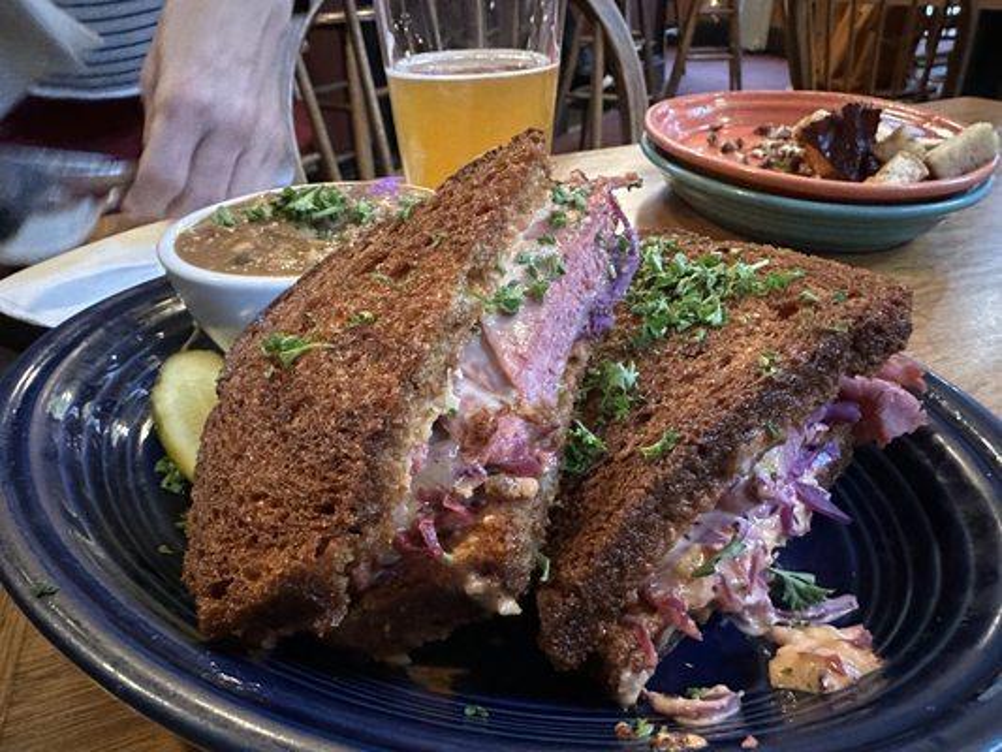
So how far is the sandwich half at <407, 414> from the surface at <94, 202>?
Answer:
0.278 m
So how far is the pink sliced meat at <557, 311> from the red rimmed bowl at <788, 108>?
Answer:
0.351 m
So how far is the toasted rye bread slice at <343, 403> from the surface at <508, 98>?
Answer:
0.289 m
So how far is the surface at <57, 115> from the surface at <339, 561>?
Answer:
0.445 m
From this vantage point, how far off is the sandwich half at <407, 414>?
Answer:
0.323 m
